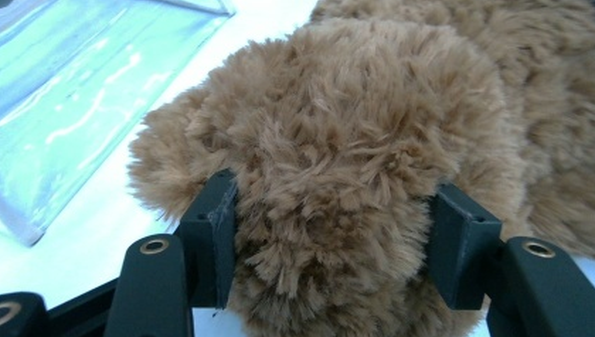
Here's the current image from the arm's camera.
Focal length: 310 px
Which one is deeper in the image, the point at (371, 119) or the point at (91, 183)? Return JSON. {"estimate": "point at (91, 183)"}
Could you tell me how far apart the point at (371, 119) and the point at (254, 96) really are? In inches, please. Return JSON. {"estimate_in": 1.4}
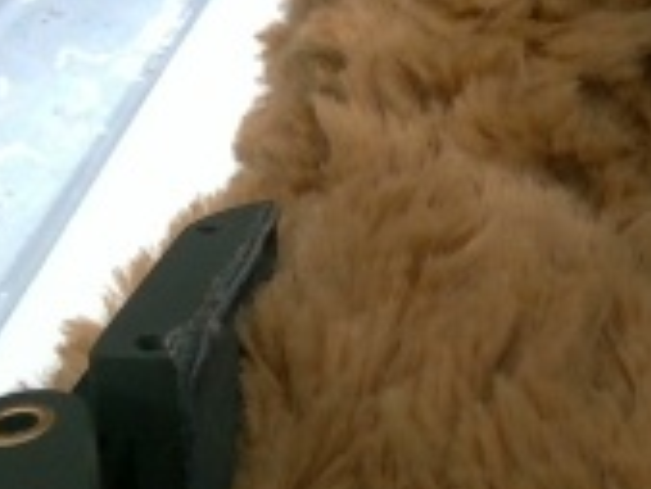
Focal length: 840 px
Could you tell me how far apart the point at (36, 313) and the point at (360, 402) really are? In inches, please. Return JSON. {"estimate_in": 6.5}
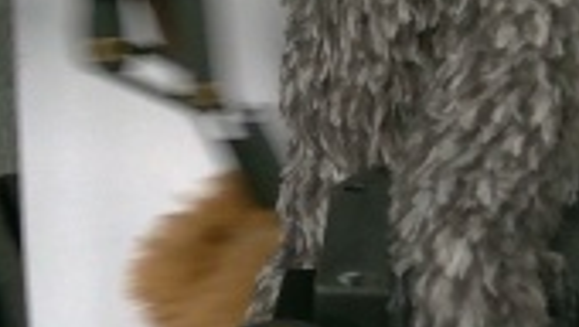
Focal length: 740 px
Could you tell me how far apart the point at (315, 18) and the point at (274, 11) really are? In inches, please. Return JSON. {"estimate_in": 8.4}
